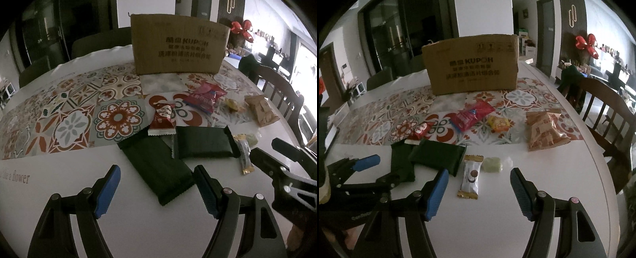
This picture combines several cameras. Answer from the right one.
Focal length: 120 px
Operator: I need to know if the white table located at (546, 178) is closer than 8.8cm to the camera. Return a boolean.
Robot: False
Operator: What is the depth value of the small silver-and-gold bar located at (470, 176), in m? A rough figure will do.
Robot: 0.15m
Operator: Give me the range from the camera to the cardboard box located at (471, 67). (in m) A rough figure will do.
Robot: 0.26m
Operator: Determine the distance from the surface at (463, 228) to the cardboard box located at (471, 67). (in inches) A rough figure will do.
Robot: 12in
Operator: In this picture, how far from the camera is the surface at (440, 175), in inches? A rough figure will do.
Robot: 4in
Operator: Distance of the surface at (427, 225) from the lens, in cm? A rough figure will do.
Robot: 11cm
